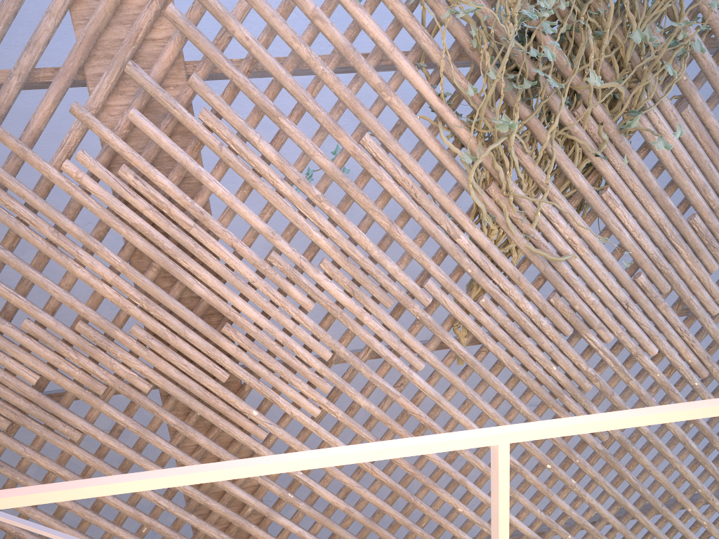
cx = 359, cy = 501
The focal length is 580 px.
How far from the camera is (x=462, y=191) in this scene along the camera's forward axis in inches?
67.5

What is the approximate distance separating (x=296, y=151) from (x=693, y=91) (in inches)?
69.7

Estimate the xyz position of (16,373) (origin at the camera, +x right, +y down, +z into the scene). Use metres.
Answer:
(-0.93, -0.35, 1.57)

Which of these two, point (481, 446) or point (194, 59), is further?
point (194, 59)

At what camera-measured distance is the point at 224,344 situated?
65.5 inches

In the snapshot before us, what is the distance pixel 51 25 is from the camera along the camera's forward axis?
137 centimetres

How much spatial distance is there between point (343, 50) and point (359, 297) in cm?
59

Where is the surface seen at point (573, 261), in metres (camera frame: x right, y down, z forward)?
(0.67, -0.75, 1.80)

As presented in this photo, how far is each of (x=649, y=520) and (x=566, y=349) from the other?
81cm

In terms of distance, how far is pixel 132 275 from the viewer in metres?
1.55

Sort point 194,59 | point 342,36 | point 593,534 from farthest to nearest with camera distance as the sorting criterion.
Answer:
point 194,59 → point 593,534 → point 342,36

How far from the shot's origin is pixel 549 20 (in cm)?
160

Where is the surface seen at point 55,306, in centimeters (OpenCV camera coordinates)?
(-83, -54, 159)

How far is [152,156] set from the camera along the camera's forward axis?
4.96 ft

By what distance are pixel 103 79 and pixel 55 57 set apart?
1.63 m

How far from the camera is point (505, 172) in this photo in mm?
1666

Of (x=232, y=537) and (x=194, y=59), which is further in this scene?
(x=194, y=59)

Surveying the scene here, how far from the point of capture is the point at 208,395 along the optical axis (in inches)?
67.2

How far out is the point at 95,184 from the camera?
1456 mm

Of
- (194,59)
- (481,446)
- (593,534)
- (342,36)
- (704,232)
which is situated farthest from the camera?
(194,59)

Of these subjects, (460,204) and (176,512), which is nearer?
(176,512)

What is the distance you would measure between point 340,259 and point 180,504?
2176 mm

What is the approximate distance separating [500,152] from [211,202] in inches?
68.3
